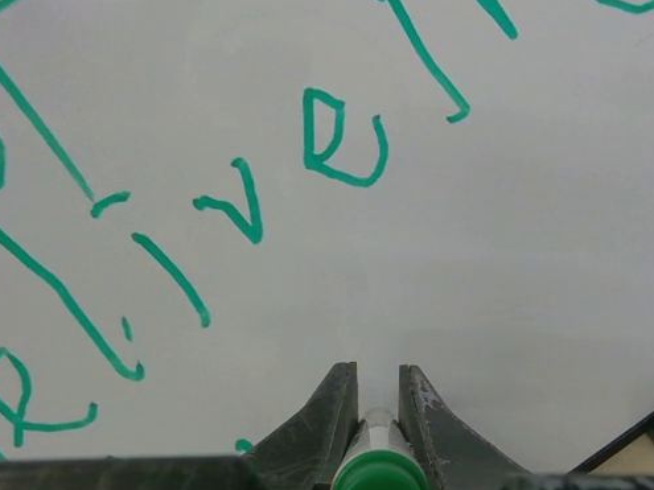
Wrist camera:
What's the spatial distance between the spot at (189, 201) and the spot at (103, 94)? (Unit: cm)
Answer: about 3.3cm
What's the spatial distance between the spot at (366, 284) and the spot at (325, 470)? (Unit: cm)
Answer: about 9.1cm
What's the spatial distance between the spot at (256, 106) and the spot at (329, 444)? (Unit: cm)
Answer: about 9.4cm
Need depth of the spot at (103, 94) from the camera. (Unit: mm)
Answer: about 150mm
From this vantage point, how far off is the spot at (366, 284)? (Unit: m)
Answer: about 0.170m
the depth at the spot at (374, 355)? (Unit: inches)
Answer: about 7.0in
